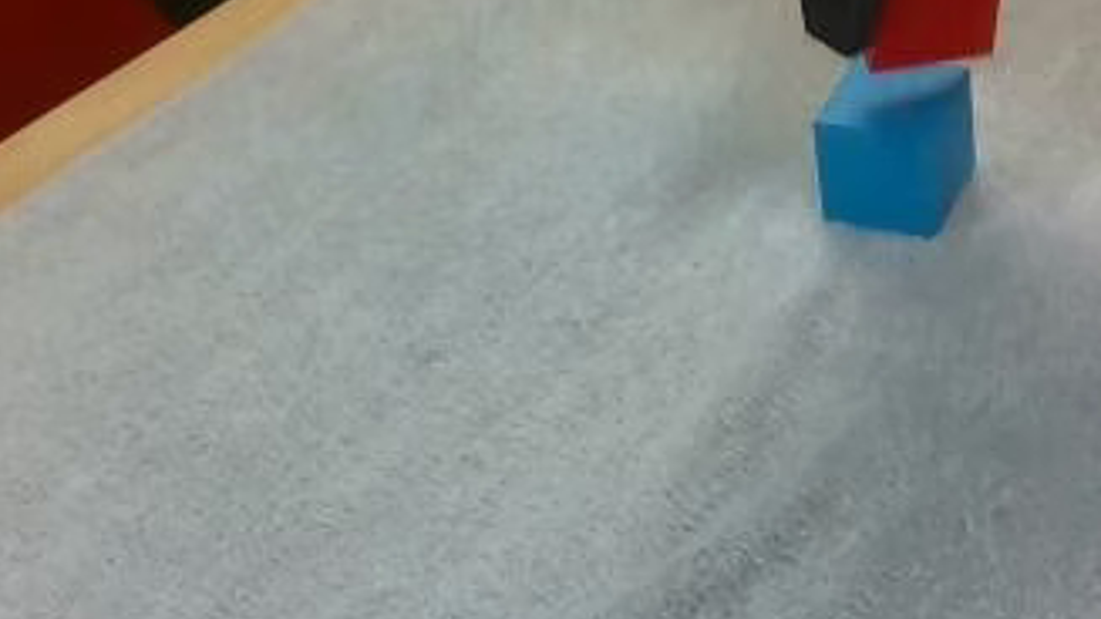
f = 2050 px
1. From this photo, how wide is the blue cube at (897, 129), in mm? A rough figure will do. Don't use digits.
Fifty millimetres
